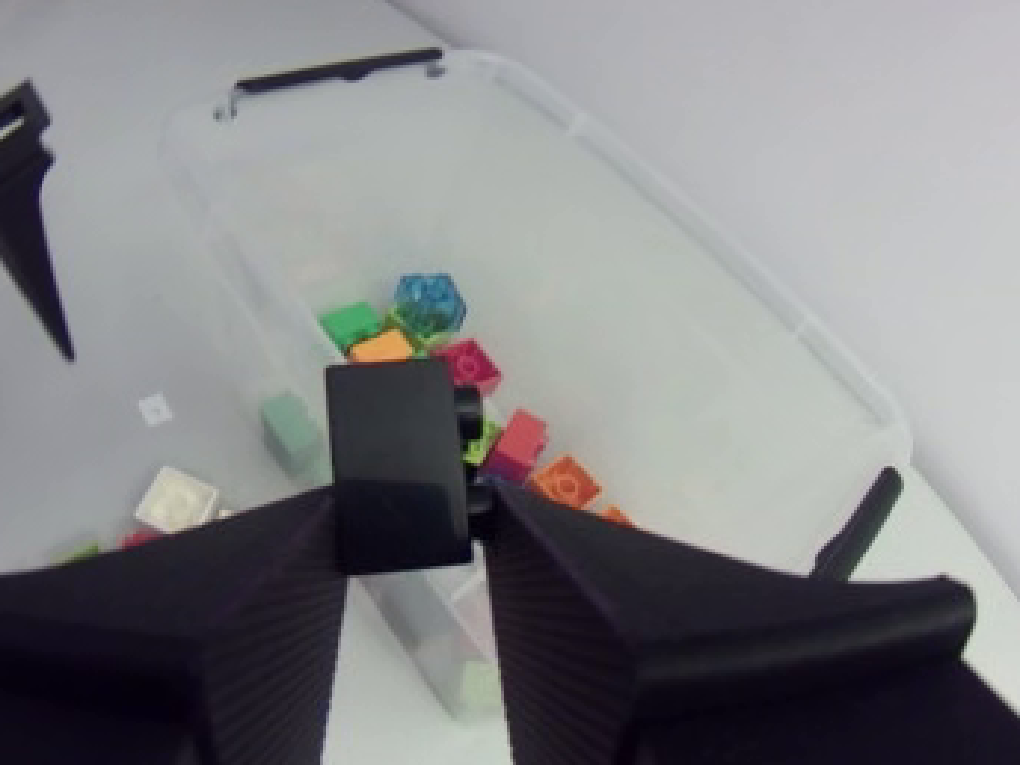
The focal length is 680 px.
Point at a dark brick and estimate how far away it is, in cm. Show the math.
Pixel: (392, 464)
Edge pixels: (398, 362), (416, 572)
Span in pixels = sqrt((416 - 398)^2 + (572 - 362)^2) = 211 px
Physical span: about 3.4 cm
Distance = focal length * physical span / span in pixels = 680 * 3.4 / 211 = 11.0 cm
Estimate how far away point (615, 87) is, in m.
0.595
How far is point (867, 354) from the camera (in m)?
0.476
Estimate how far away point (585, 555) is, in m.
0.065
